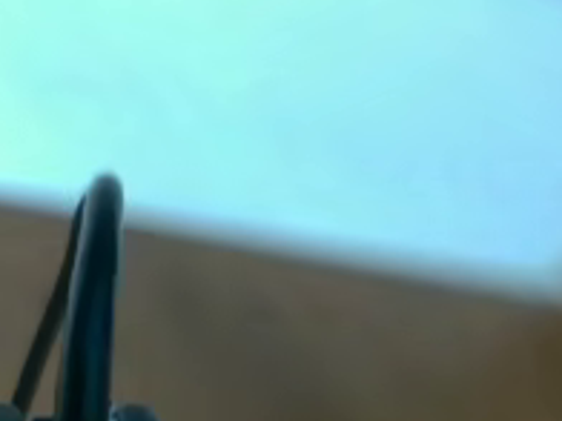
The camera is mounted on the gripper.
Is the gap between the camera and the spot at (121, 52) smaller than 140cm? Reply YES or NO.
YES
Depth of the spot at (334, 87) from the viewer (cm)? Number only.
81.4
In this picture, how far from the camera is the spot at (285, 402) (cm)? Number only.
83.4
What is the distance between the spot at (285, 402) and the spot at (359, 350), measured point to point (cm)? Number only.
12.9
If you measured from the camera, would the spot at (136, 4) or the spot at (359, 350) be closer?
spot at (136, 4)
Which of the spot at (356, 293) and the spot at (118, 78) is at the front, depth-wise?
spot at (118, 78)
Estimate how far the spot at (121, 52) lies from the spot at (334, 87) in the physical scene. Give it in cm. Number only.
19.5
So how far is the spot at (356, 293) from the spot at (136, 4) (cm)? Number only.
43.6
